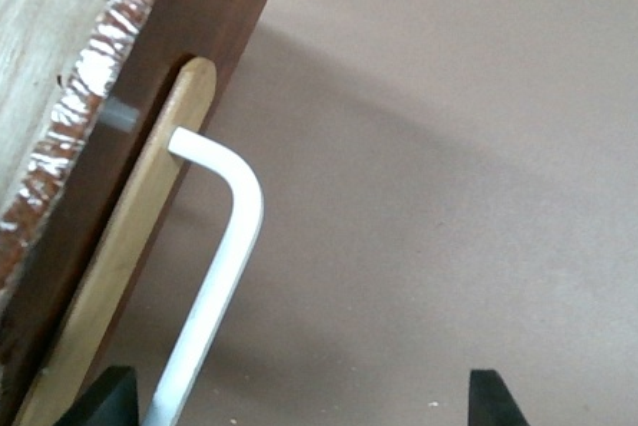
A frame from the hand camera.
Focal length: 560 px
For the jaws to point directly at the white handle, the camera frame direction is up.
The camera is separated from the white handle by 0.152 meters.
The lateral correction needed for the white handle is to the left.
